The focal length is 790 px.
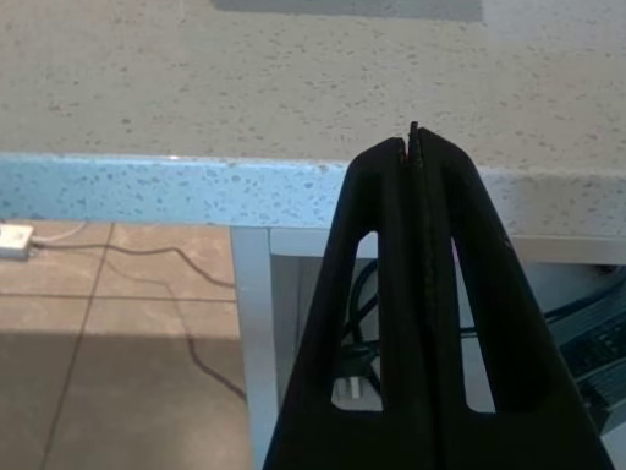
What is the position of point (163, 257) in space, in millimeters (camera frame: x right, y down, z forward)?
(-261, 38, 1404)

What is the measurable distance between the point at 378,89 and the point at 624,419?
0.463m

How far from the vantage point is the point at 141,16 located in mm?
406

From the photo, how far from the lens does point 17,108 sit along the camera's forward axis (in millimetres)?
351

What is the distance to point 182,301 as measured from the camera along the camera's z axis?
1.344 meters

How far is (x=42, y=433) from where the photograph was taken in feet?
3.931

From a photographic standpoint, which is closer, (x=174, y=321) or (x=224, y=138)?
(x=224, y=138)

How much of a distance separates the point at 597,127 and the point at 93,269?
1159 millimetres

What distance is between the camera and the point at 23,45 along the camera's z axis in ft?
1.264

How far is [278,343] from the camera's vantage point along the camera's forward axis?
1.358 ft

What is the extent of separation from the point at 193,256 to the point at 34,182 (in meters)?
1.074

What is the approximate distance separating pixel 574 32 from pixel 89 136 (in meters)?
0.247

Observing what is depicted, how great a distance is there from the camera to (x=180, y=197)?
33.8cm

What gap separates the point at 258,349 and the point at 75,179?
0.139 meters

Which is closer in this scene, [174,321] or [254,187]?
[254,187]

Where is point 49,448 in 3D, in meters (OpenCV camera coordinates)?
(-0.381, 0.309, 1.180)

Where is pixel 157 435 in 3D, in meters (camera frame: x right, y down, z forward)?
(-0.229, 0.294, 1.194)

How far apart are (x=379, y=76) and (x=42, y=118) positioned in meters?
0.154

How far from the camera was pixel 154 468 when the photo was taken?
116.4 cm

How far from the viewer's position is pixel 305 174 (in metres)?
0.329
